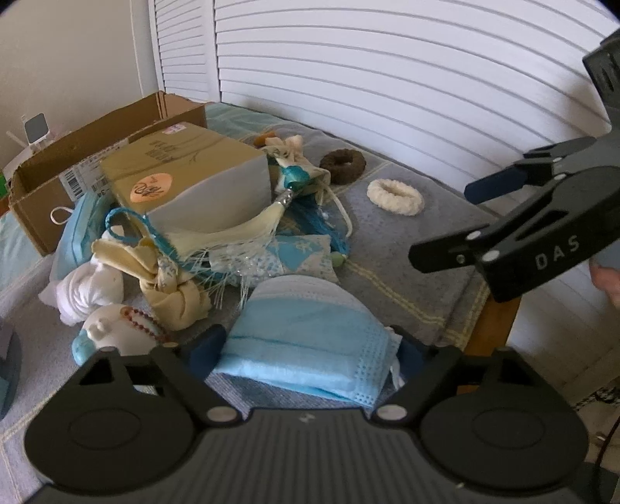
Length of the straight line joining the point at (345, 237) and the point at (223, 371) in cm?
~12.9 cm

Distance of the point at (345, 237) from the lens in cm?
~20.9 cm

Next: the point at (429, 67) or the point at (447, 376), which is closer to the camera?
The point at (447, 376)

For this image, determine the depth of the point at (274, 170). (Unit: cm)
~21.0 cm

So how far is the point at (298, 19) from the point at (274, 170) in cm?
~25.7 cm

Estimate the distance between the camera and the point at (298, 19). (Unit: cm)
~28.1 cm

